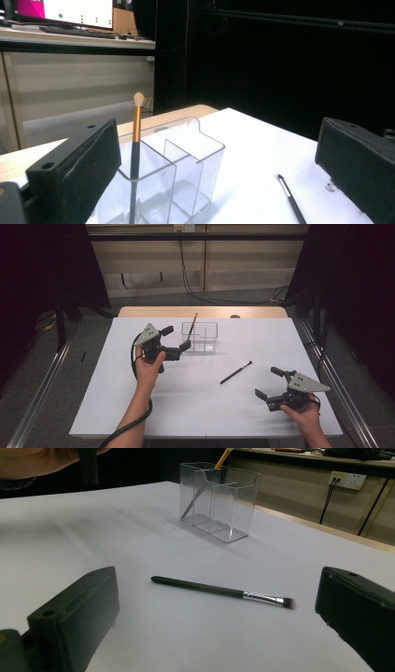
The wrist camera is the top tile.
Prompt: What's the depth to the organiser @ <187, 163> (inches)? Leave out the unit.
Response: 7.2

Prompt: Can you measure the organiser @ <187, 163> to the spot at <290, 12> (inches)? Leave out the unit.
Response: 45.1

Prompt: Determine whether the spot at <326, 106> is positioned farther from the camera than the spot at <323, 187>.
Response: yes

